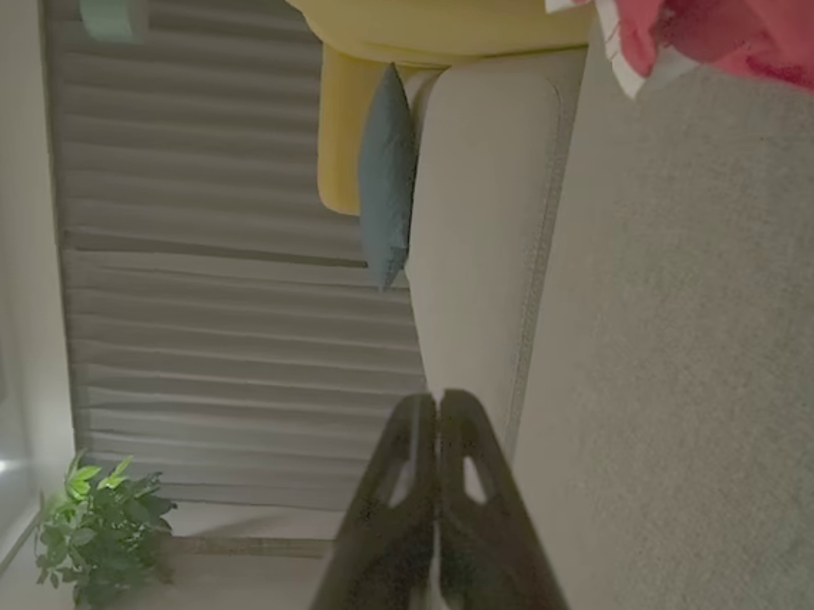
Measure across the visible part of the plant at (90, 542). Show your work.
True span ≈ 59.9 cm
Edges: (36, 537), (158, 550)
Apparent span = √((158 − 36)² + (550 − 537)²) = 123 px
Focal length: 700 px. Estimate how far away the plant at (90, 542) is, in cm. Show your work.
Depth = focal length × true span ÷ apparent span = 700 × 59.9 ÷ 123 = 340.9 cm
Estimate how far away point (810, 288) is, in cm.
18.2
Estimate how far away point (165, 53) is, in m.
3.543
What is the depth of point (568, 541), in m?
0.332
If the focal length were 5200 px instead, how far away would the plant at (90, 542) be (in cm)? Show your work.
Depth = focal length × true span ÷ apparent span = 5200 × 59.9 ÷ 123 = 2532.4 cm
